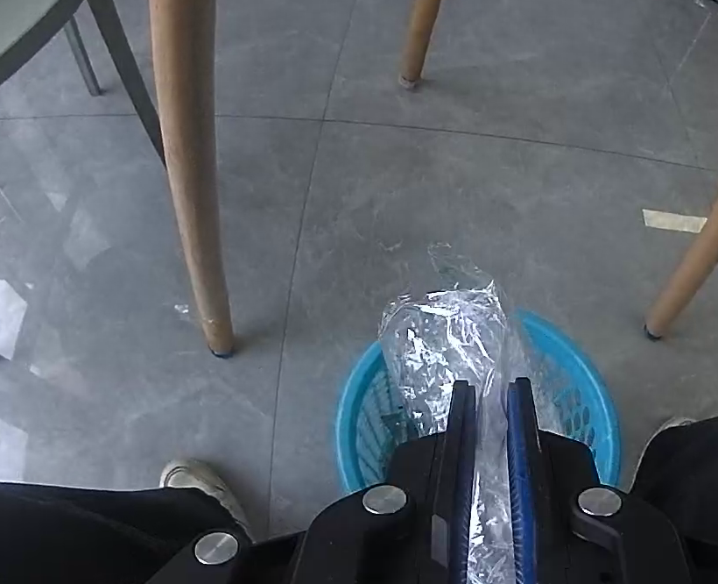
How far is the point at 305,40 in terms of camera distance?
3.629 feet

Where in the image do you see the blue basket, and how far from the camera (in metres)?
[573,382], 0.516 metres

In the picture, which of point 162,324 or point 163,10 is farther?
point 162,324

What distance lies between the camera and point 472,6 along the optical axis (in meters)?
1.19

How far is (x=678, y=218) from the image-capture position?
89.0cm

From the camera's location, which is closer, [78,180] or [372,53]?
[78,180]

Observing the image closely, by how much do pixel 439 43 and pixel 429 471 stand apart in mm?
1184

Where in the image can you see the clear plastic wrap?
(455,330)

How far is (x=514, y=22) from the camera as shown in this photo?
1.16 m

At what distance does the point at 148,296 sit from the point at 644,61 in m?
1.23

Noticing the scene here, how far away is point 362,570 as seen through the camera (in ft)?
0.22

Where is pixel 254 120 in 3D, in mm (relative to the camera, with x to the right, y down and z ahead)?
(-213, -322, 993)

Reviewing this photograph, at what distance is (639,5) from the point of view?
1.25 metres

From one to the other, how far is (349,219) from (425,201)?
13.5cm

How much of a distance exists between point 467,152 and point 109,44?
650mm

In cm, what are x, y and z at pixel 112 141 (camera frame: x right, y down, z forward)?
(-51.1, -28.6, 97.8)

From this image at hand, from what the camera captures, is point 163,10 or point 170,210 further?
point 170,210

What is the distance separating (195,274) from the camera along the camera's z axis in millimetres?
576

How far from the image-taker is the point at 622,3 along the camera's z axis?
124.5 cm
